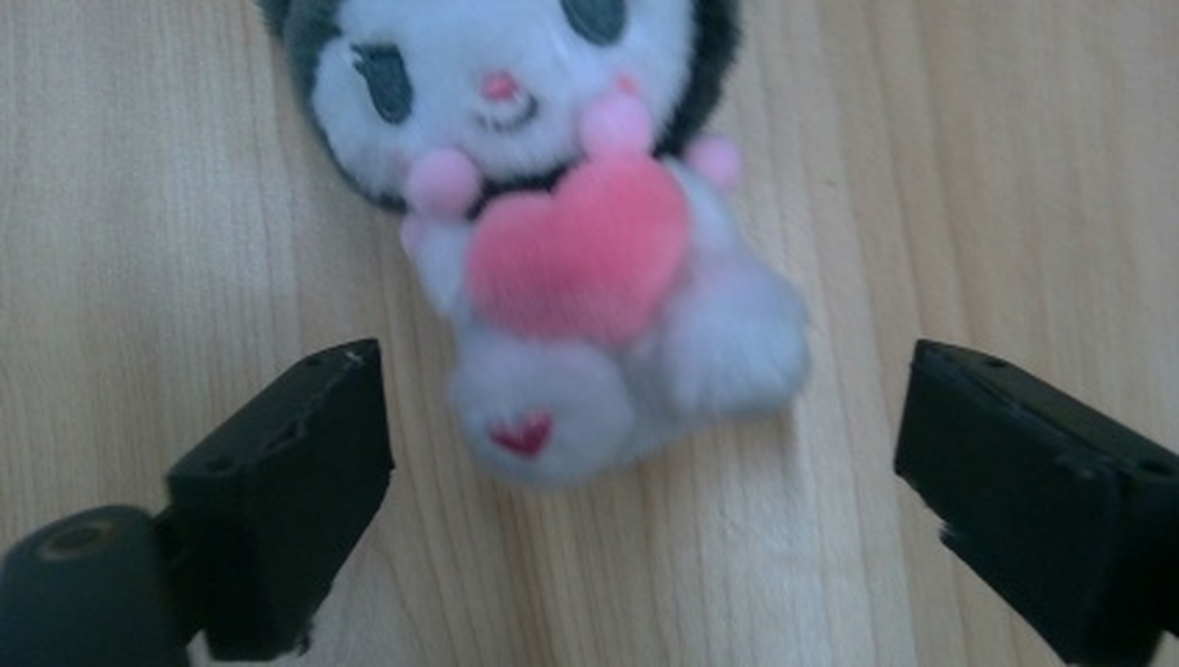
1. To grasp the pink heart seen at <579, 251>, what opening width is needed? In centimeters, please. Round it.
About 3 cm.
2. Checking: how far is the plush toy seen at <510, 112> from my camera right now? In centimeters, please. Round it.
The camera is 8 cm from the plush toy seen at <510, 112>.
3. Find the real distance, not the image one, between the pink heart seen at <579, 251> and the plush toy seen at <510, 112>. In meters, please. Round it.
~0.02 m
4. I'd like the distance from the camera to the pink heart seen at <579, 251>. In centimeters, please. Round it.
Looks like 8 cm.
